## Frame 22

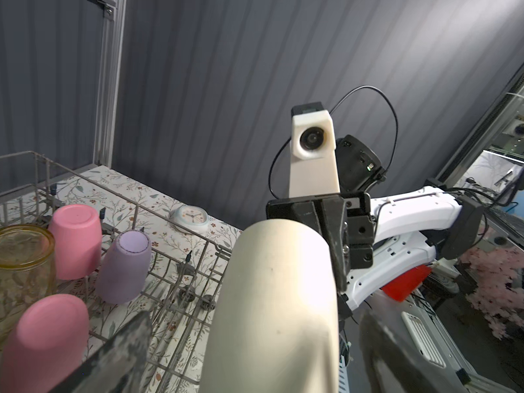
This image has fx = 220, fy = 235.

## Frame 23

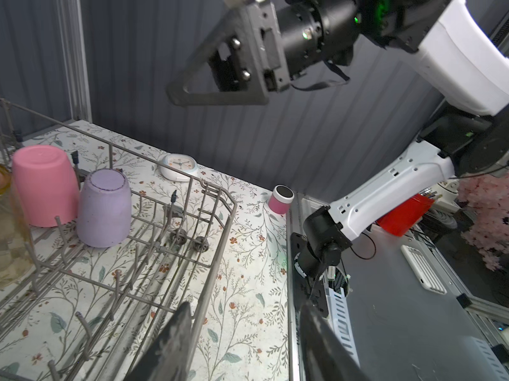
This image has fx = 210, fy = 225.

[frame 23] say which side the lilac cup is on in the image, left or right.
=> left
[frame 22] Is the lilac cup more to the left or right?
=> left
